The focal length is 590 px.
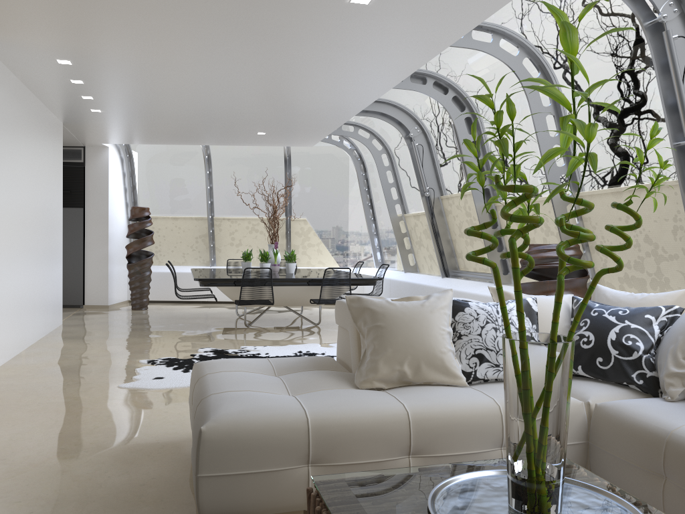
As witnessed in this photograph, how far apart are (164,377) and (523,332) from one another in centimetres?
423

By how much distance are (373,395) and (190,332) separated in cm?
554

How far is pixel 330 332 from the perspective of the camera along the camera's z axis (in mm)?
8058

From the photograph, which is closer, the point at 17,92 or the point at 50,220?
the point at 17,92

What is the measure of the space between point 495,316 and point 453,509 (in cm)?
162

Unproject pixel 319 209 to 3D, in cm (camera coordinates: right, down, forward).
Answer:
(-46, -96, 1191)

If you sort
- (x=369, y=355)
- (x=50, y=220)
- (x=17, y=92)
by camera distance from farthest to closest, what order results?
1. (x=50, y=220)
2. (x=17, y=92)
3. (x=369, y=355)

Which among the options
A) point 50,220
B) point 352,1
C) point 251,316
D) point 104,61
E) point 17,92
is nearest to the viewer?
point 352,1

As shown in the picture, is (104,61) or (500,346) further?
(104,61)

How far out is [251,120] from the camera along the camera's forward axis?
818cm

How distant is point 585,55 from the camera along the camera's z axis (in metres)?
5.17

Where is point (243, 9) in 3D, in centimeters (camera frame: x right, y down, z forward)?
(-72, -180, 431)

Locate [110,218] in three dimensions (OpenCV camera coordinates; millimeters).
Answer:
(-4202, -695, 10724)

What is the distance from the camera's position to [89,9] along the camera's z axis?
434 centimetres

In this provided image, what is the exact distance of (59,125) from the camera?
27.3 ft

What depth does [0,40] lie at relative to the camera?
504 centimetres

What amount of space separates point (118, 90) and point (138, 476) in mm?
4935

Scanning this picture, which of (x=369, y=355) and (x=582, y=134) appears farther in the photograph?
(x=369, y=355)

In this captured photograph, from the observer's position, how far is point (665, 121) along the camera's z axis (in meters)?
4.24

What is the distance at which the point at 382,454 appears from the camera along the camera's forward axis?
8.49 ft

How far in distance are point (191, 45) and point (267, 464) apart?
154 inches

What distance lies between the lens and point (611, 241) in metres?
5.48

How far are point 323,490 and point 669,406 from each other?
173 cm
